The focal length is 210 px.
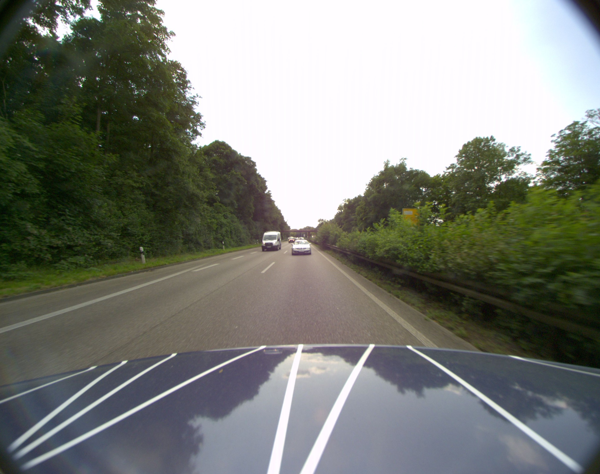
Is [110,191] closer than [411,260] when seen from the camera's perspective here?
No

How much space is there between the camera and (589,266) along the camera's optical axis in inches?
92.2

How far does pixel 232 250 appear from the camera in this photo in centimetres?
2588

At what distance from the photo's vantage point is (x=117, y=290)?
7.46 meters

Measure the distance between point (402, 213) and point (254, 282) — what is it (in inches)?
1506

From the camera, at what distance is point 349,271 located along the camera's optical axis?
9873mm

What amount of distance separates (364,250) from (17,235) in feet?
45.0

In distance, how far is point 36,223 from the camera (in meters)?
9.25

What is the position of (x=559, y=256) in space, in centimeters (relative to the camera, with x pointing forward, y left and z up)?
(240, -295, -20)

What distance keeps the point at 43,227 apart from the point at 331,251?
1857 cm

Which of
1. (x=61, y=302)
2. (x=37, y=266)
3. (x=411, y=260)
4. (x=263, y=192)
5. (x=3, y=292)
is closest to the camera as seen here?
(x=411, y=260)

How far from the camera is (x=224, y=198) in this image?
38.6 m

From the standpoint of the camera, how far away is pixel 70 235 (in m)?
9.91

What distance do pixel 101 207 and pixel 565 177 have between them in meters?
51.5

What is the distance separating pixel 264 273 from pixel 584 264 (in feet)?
30.1

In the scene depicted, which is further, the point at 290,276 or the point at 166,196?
the point at 166,196

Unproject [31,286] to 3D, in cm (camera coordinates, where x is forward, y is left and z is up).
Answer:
(724, 925, -163)

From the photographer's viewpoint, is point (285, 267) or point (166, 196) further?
point (166, 196)

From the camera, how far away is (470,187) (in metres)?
31.2

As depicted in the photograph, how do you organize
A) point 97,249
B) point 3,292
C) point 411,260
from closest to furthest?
point 411,260 → point 3,292 → point 97,249

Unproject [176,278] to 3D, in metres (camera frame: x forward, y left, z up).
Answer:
(9.58, 5.66, -1.77)

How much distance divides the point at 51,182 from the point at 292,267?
40.6ft

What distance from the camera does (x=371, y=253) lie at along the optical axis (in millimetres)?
7676
